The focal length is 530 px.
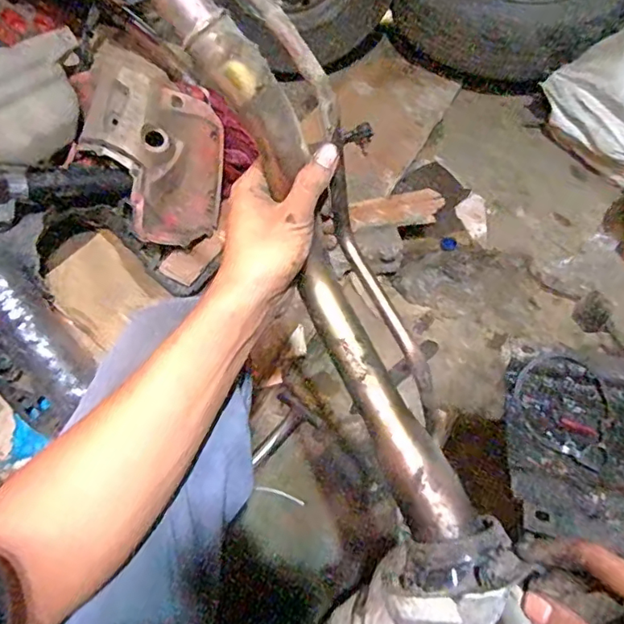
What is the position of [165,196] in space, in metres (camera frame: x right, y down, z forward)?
(-0.279, -0.221, 0.974)

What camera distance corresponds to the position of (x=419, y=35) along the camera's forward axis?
4.274 feet

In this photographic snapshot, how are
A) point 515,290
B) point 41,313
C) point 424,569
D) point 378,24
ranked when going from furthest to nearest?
point 378,24, point 515,290, point 41,313, point 424,569

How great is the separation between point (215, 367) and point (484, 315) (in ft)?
2.521

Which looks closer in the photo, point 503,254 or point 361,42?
point 503,254

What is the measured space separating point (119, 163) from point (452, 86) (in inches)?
33.50

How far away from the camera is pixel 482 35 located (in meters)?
1.276

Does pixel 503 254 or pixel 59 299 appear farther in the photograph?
pixel 503 254

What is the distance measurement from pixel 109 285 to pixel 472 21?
1.066 m

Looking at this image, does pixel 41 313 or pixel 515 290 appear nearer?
pixel 41 313

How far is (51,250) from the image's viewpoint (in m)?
0.887

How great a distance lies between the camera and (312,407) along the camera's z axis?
34.86 inches

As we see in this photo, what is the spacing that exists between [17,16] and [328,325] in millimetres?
930

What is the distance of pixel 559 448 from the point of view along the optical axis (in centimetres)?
48.5

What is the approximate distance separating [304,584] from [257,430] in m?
0.232

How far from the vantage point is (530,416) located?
50.0 centimetres

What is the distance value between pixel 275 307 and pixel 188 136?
2.210 ft

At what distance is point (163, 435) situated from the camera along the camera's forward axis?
351mm

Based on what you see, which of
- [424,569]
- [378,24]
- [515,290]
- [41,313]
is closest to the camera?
[424,569]

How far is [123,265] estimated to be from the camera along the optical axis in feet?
3.198

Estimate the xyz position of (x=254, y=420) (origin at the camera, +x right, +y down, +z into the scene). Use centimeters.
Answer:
(-9.6, 17.8, 87.6)

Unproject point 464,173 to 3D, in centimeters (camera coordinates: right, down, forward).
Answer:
(34.4, -31.4, 118.5)

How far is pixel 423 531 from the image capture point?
0.387 metres
